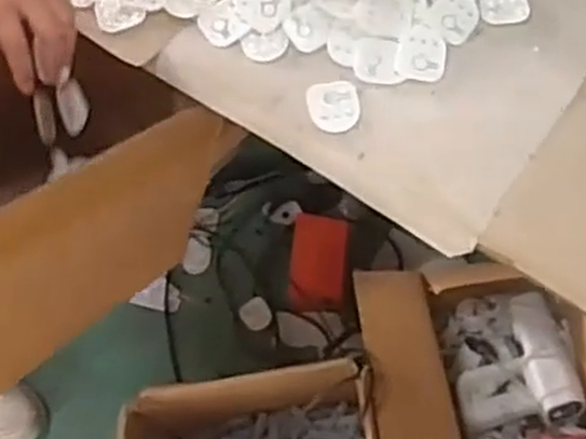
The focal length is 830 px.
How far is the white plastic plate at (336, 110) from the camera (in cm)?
84.8
